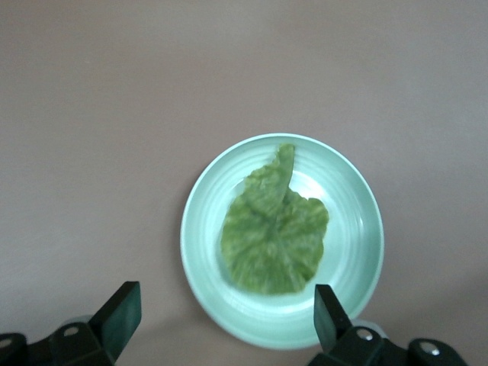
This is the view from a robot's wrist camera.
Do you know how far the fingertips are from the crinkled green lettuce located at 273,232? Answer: roughly 12.7 centimetres
